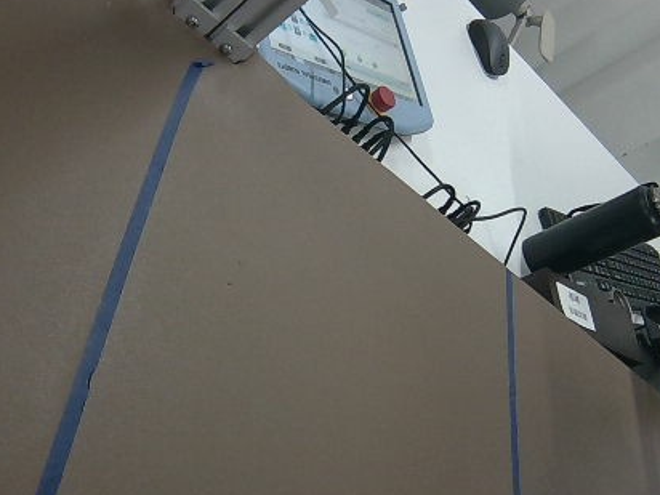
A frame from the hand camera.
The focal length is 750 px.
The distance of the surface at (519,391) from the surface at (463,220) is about 218 mm.
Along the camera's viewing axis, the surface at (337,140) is 645 mm out.
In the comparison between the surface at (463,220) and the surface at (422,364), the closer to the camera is the surface at (422,364).
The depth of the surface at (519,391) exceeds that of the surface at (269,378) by 220 mm.
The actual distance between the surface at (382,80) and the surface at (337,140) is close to 290 mm.
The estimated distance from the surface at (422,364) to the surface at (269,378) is 170 mm.
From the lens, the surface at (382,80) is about 908 mm away.
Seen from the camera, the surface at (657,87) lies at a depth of 2296 mm.
